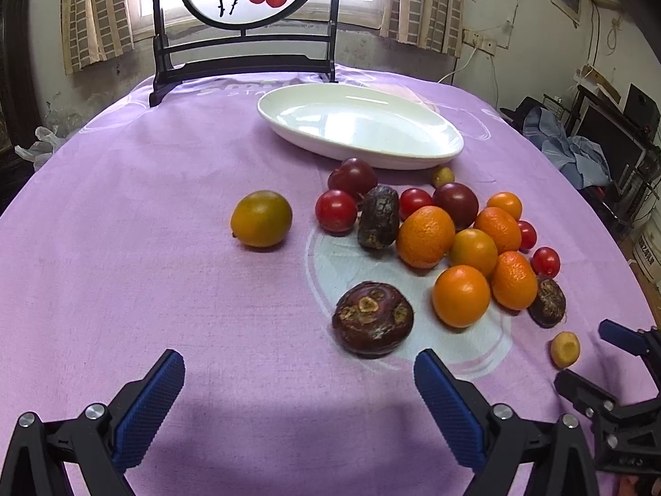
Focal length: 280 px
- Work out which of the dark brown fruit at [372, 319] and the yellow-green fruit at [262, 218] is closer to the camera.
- I'd say the dark brown fruit.
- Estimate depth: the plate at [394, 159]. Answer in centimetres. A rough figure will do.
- I'd estimate 22cm.
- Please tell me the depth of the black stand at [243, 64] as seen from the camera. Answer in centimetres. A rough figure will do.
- The black stand at [243, 64] sits about 43cm away.
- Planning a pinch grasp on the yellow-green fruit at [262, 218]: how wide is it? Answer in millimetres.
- Around 37mm across.
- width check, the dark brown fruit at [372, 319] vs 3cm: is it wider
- yes
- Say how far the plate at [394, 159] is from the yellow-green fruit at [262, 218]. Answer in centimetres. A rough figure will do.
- roughly 13cm
